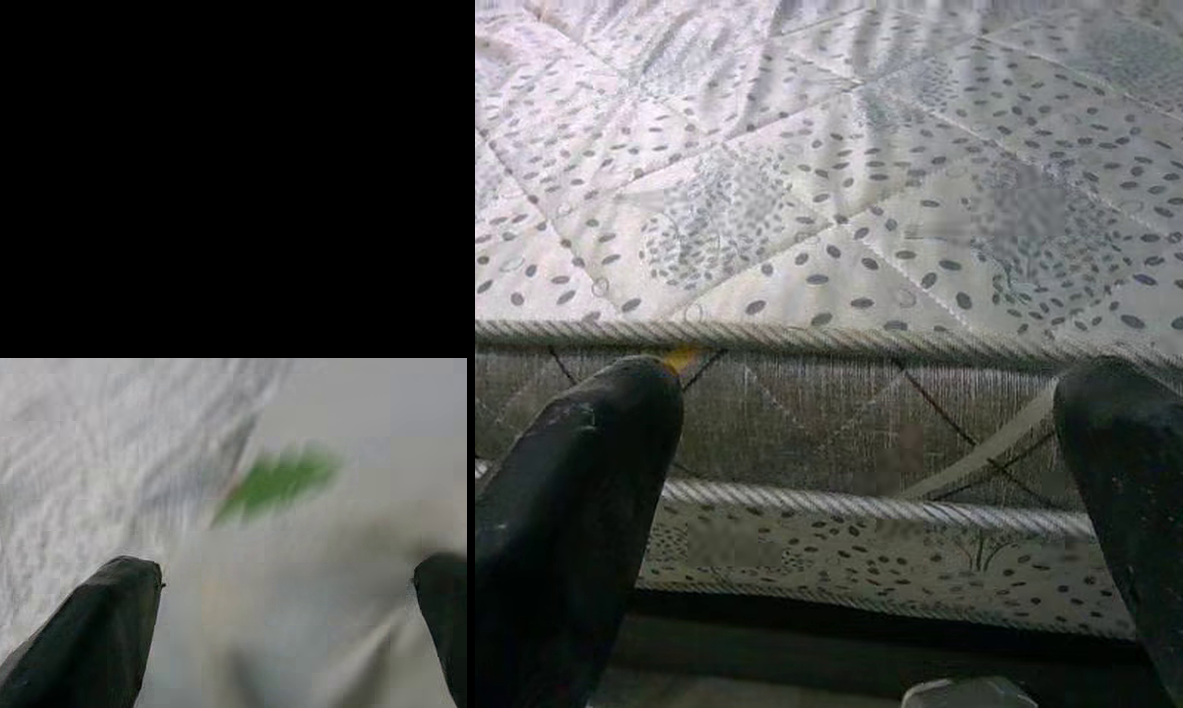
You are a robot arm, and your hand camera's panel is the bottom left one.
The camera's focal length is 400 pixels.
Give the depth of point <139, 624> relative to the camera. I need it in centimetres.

8.7

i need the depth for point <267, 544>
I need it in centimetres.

11.1

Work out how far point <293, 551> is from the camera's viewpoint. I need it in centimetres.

10.9

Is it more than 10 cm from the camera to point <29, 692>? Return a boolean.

False

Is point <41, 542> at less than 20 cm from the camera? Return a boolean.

False

